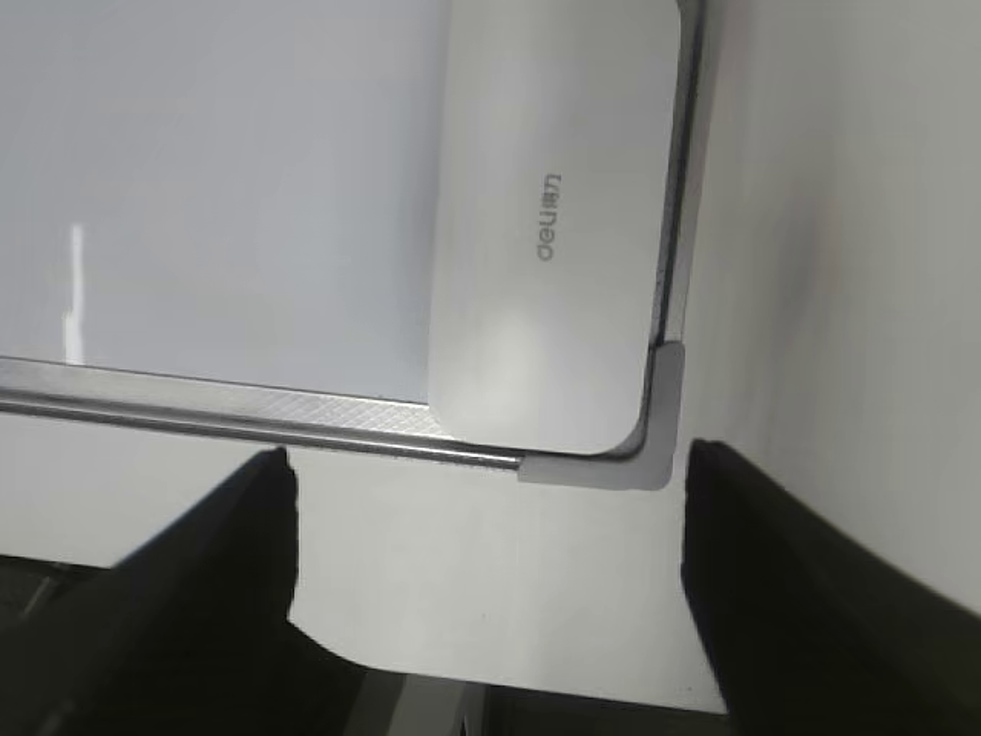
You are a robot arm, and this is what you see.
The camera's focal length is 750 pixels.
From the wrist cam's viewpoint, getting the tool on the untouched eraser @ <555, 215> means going up.
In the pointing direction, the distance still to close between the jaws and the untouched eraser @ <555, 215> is ten centimetres.
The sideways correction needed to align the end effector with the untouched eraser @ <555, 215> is two centimetres to the right.
